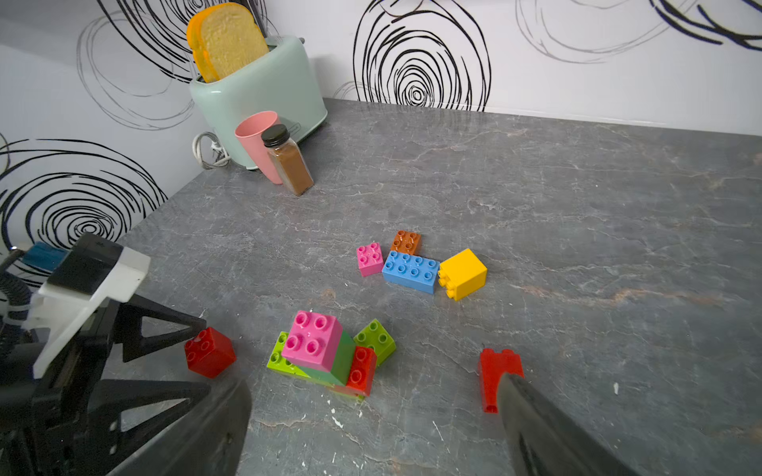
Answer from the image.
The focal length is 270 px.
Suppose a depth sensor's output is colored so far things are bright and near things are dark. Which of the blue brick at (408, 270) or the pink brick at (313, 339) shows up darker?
the pink brick
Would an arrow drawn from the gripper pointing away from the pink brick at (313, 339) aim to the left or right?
right
